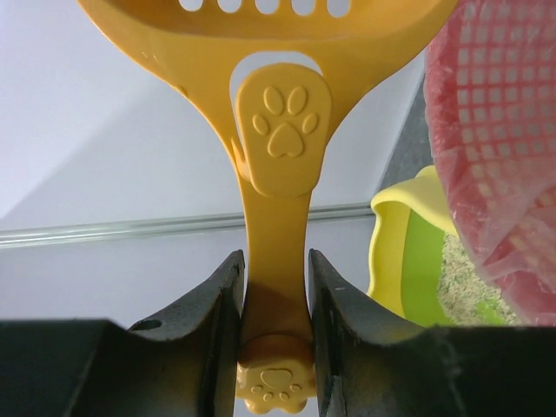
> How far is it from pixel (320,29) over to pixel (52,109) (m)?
About 0.631m, straight-line.
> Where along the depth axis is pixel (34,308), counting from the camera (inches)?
Maybe 26.0in.
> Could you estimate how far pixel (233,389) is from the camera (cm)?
Looks like 9.4cm.
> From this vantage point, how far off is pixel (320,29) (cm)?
Estimated at 8.9cm.
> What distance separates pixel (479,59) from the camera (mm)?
Roughly 195mm from the viewpoint.
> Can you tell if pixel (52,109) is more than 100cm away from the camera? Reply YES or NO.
NO
